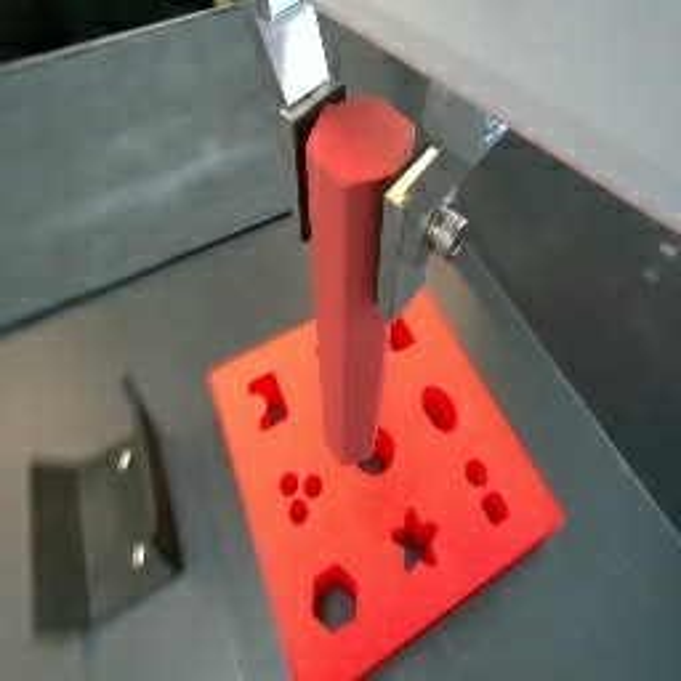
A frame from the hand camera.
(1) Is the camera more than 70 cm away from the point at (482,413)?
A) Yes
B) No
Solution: B
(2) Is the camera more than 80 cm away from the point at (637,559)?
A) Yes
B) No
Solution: B
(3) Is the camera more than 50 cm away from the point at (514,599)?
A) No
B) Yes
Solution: A
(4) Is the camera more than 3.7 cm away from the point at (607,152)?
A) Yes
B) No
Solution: A
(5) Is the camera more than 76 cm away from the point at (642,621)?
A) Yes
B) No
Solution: B
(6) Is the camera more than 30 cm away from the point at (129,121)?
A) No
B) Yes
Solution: B
